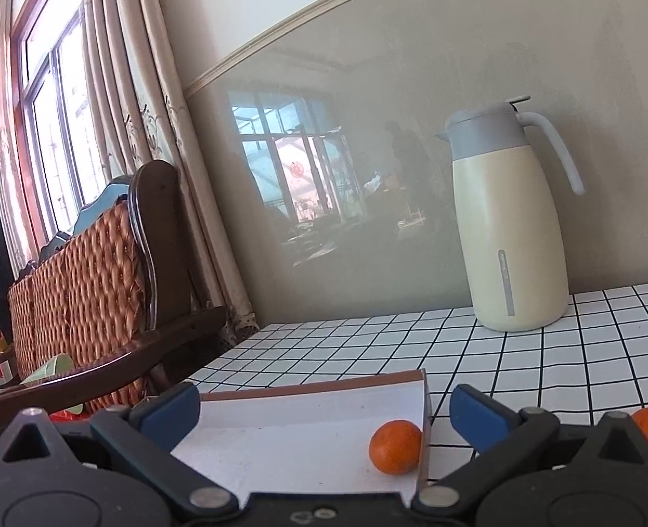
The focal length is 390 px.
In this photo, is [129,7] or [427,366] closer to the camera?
[427,366]

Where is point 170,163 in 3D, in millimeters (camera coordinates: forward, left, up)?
(782, 333, 223)

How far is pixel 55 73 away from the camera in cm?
131.2

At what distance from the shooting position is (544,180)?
405mm

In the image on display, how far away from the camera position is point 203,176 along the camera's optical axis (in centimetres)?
78.3

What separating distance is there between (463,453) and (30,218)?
2.19 metres

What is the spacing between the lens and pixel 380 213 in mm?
635

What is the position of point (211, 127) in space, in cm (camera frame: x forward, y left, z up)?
(78.2, 24.2, 29.6)

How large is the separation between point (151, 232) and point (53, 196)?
1546 millimetres

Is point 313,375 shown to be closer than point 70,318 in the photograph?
Yes

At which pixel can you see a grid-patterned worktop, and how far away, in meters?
[596, 358], 0.307 meters

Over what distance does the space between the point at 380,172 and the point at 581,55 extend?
377mm

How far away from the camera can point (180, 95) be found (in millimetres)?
755

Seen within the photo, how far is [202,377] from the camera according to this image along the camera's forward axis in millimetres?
577

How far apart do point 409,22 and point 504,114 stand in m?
0.26

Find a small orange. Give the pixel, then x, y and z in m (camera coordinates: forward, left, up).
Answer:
[395, 446], at (0.246, -0.050, -0.126)

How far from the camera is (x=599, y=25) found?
36.9cm

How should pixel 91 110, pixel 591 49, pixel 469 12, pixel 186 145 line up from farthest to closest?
pixel 91 110
pixel 186 145
pixel 469 12
pixel 591 49

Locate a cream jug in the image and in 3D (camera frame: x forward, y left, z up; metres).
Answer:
(512, 249), at (0.404, -0.213, 0.019)

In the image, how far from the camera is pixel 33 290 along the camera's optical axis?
49.14 inches
